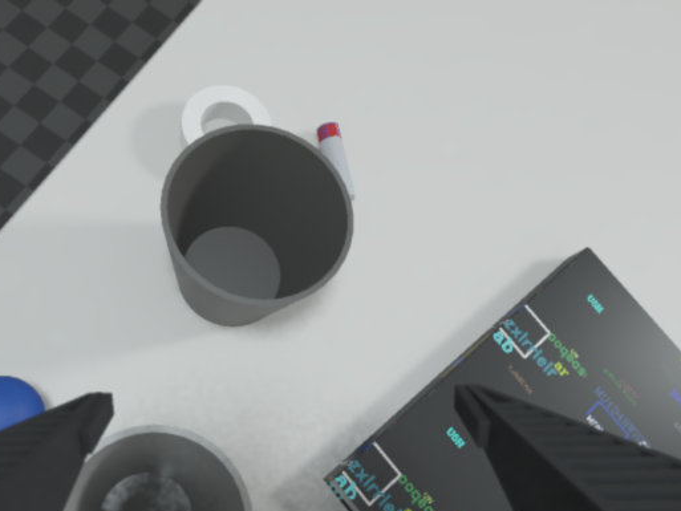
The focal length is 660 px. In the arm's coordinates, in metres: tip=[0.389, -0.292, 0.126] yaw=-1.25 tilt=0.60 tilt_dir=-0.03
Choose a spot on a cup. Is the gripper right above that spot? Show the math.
Cup: pixel (155, 498)
Spot straight below the gripper: (196, 456)
Error right in the picture: about -0.021 m
Error up in the picture: about -0.022 m
Picture right, in the arm's axes = (cos(yaw), sin(yaw)) = (cos(-1.25), sin(-1.25)) = (0.315, -0.949)
Picture up, in the arm's axes = (-sin(yaw), cos(yaw)) = (0.949, 0.315)
Move = error right * picture right + error up * picture up = -0.021 * (0.315, -0.949) + (-0.022) * (0.949, 0.315) = (-0.027, 0.013) m
Target = tip + move = (0.389, -0.292) + (-0.027, 0.013) = (0.362, -0.279) m
Distance to move = sqrt((-0.027)^2 + 0.013^2) = 0.030 m
Lined up (within 0.02 m)? 0.030 >= 0.02, so no
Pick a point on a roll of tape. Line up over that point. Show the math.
Roll of tape: pixel (219, 108)
Spot straight below the gripper: (196, 456)
Error right in the picture: about 0.011 m
Error up in the picture: about 0.207 m
Picture right, in the arm's axes = (cos(yaw), sin(yaw)) = (cos(-1.25), sin(-1.25)) = (0.315, -0.949)
Picture up, in the arm's axes = (-sin(yaw), cos(yaw)) = (0.949, 0.315)
Move = error right * picture right + error up * picture up = 0.011 * (0.315, -0.949) + 0.207 * (0.949, 0.315) = (0.200, 0.055) m
Target = tip + move = (0.389, -0.292) + (0.200, 0.055) = (0.589, -0.237) m
Distance to move = sqrt(0.200^2 + 0.055^2) = 0.207 m
Lined up before the move (within 0.02 m)? 0.207 >= 0.02, so no
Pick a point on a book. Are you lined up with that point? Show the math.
Book: pixel (538, 360)
Spot straight below the gripper: (196, 456)
Error right in the picture: about 0.198 m
Error up in the picture: about 0.054 m
Picture right, in the arm's axes = (cos(yaw), sin(yaw)) = (cos(-1.25), sin(-1.25)) = (0.315, -0.949)
Picture up, in the arm's axes = (-sin(yaw), cos(yaw)) = (0.949, 0.315)
Move = error right * picture right + error up * picture up = 0.198 * (0.315, -0.949) + 0.054 * (0.949, 0.315) = (0.114, -0.171) m
Target = tip + move = (0.389, -0.292) + (0.114, -0.171) = (0.503, -0.463) m
Distance to move = sqrt(0.114^2 + (-0.171)^2) = 0.206 m
Lined up (within 0.02 m)? 0.206 >= 0.02, so no
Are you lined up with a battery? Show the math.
Battery: pixel (335, 151)
Spot straight below the gripper: (196, 456)
Error right in the picture: about 0.082 m
Error up in the picture: about 0.183 m
Picture right, in the arm's axes = (cos(yaw), sin(yaw)) = (cos(-1.25), sin(-1.25)) = (0.315, -0.949)
Picture up, in the arm's axes = (-sin(yaw), cos(yaw)) = (0.949, 0.315)
Move = error right * picture right + error up * picture up = 0.082 * (0.315, -0.949) + 0.183 * (0.949, 0.315) = (0.199, -0.020) m
Target = tip + move = (0.389, -0.292) + (0.199, -0.020) = (0.588, -0.312) m
Distance to move = sqrt(0.199^2 + (-0.020)^2) = 0.200 m
Lined up (within 0.02 m)? 0.200 >= 0.02, so no
